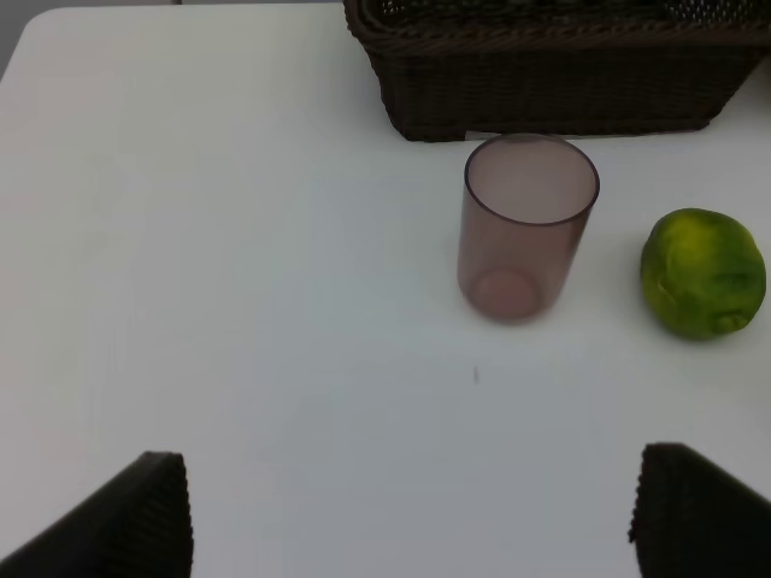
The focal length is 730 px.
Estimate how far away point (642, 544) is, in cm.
12.1
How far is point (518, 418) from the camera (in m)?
0.402
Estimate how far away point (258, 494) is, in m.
0.374
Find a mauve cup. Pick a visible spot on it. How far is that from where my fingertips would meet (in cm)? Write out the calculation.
Where the fingertips would meet: pixel (411, 470), depth: about 12.4 cm
Mauve cup: pixel (527, 230), depth: about 35.8 cm
Ahead = object depth - fingertip depth = 35.8 - 12.4 = 23.4 cm
Right of the fingertips: about 6.3 cm
Down from the fingertips: about -6.1 cm
Distance = sqrt(ahead^2 + right^2 + down^2) = sqrt(23.4^2 + 6.3^2 + (-6.1)^2) = 25.0 cm
